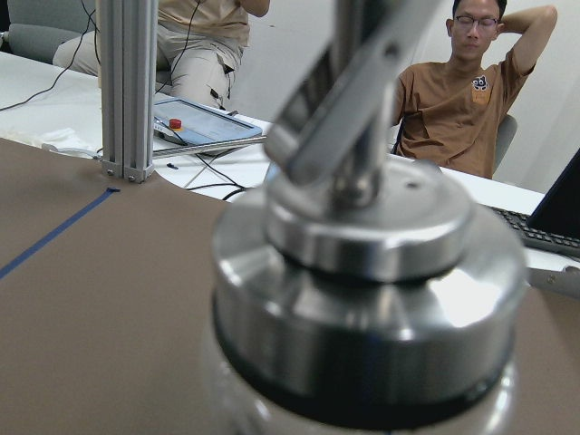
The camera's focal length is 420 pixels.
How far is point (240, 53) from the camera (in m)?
1.657
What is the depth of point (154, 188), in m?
0.606
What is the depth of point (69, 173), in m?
0.598
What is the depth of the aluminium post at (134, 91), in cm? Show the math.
Physical size ≈ 6.7 cm
Opposite edges: (101, 91), (154, 91)
Size in pixels = 154 - 101 = 53 px
Distance = focal length × physical size / size in pixels = 420 × 6.7 / 53 = 53.1 cm
